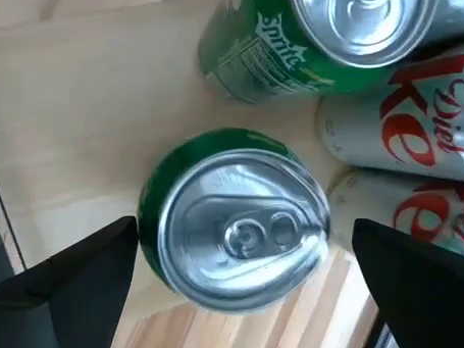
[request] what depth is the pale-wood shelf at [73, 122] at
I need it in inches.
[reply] 8
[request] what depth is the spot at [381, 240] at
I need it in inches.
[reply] 4
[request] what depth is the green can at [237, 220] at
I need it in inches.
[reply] 4
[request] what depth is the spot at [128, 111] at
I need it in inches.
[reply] 8
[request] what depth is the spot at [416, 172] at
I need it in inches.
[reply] 7
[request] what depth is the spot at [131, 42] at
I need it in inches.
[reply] 8
